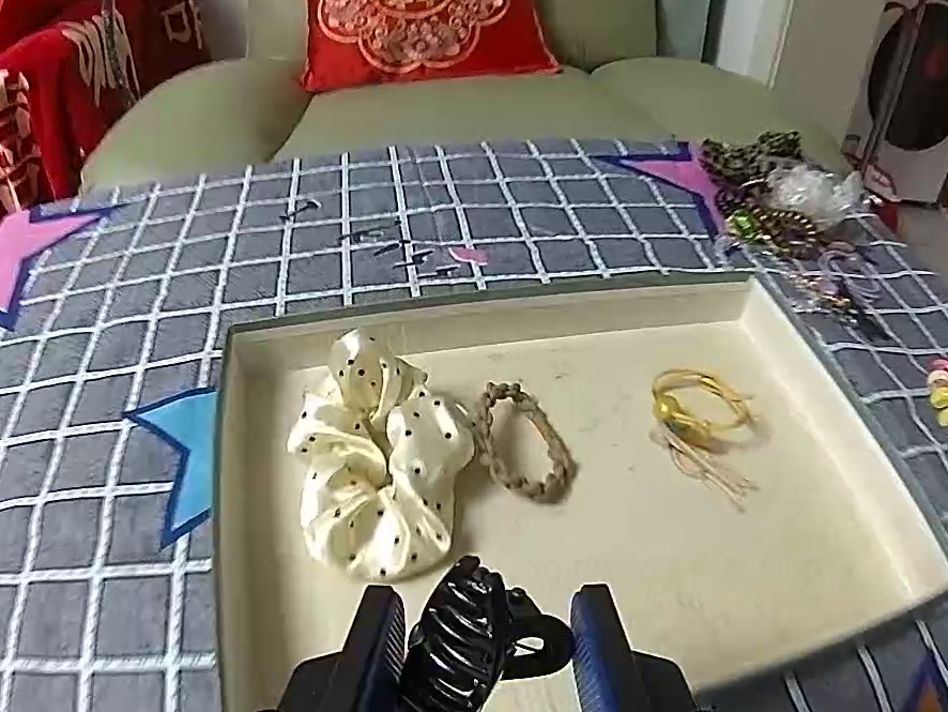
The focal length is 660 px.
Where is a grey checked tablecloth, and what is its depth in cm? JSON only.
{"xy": [52, 538], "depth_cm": 25.0}
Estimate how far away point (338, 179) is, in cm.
46.9
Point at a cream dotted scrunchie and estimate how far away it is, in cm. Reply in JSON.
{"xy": [373, 468], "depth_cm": 25.5}
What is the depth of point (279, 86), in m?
0.853
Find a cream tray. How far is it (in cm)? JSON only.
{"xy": [835, 397], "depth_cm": 30.1}
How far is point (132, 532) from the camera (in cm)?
25.6
